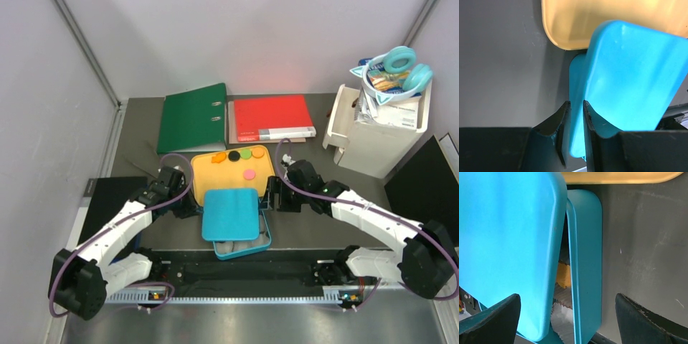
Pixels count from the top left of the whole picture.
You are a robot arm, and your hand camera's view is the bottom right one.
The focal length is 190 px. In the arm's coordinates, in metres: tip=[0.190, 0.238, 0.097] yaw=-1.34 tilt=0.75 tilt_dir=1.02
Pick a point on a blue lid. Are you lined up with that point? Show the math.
Blue lid: at (499, 235)
Spot straight below the gripper: (611, 266)
Gap right in the image ≈ -0.096 m
Gap up in the image ≈ 0.035 m
Image right, in the arm's axes = (cos(yaw), sin(yaw)) = (cos(-1.34), sin(-1.34)) = (0.229, -0.973)
Image up, in the arm's axes = (-sin(yaw), cos(yaw)) = (0.973, 0.229)
Move = gap right × image right + gap up × image up = -0.096 × (0.229, -0.973) + 0.035 × (0.973, 0.229) = (0.012, 0.101) m
Target = tip + move = (0.190, 0.238) + (0.012, 0.101) = (0.202, 0.339) m
Distance to move = √(0.012² + 0.101²) = 0.102 m
Lined up (within 0.02 m)? 0.102 ≥ 0.02, so no
